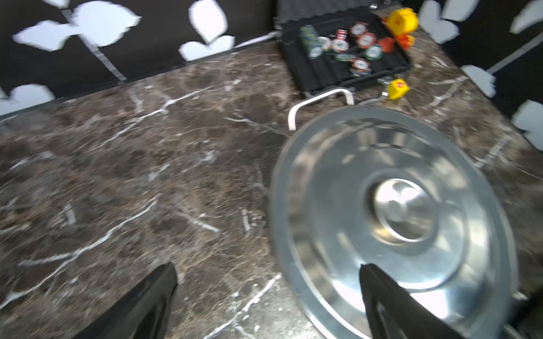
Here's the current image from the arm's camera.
I want to know how far the point at (131, 66) is from the camera.
a) 1281 millimetres b) 906 millimetres c) 640 millimetres d) 452 millimetres
d) 452 millimetres
what depth is the point at (302, 67) at
a) 1310 millimetres b) 459 millimetres c) 2214 millimetres d) 775 millimetres
b) 459 millimetres
The point at (371, 296) is how far from the camera?
a) 184 millimetres b) 89 millimetres c) 43 millimetres d) 384 millimetres
b) 89 millimetres
Distance, the point at (371, 296) to the point at (381, 310), in mm?
6 millimetres
Seen from the camera, which is farther off, the point at (381, 310) or the point at (423, 67)?
a) the point at (423, 67) b) the point at (381, 310)
a) the point at (423, 67)
Distance of the point at (185, 266) from the lens?
a) 575 millimetres b) 324 millimetres
b) 324 millimetres
Camera distance of the point at (433, 86)?
a) 1376 millimetres b) 487 millimetres c) 818 millimetres
b) 487 millimetres
